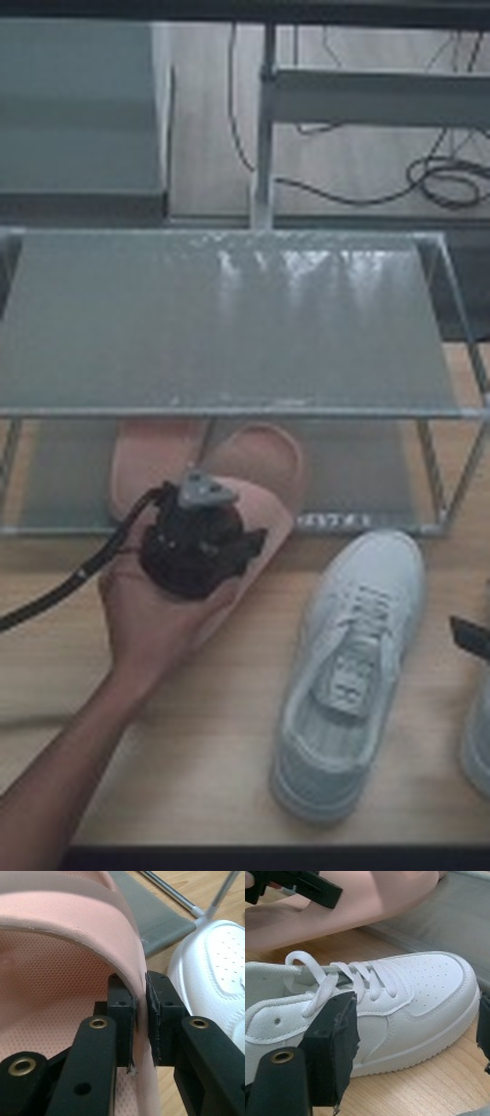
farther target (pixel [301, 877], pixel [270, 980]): pixel [301, 877]
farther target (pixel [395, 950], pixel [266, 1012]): pixel [395, 950]
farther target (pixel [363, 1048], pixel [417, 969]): pixel [417, 969]
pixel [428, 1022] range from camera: 190 mm
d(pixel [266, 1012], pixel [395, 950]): 219 mm
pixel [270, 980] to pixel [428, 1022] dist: 119 mm
